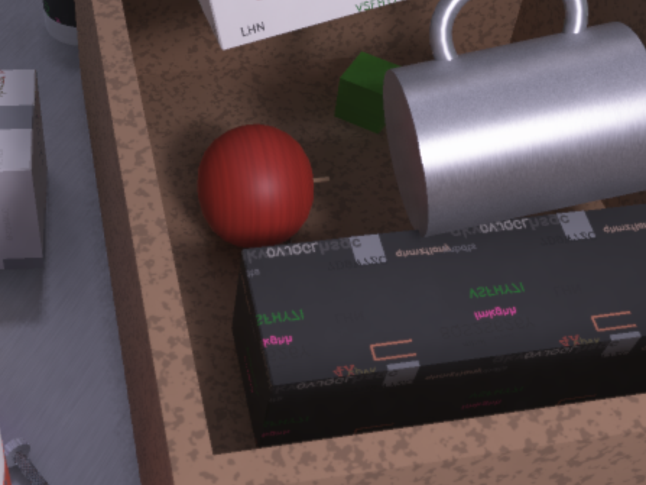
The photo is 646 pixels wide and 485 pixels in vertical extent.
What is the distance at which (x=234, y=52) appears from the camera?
0.677 m

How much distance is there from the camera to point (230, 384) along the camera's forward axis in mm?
522

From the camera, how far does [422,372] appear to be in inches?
18.23

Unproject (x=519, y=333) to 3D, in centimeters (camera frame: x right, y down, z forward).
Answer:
(8.5, 4.0, 47.3)

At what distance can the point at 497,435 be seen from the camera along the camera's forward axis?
0.321m

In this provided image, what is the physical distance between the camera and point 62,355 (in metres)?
0.526

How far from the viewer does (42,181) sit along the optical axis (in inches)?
22.54

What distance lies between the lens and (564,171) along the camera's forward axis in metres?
0.466

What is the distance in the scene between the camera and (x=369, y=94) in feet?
2.099

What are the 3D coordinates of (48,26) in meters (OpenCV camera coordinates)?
(-0.182, -0.143, 0.692)

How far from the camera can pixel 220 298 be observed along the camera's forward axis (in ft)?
1.828
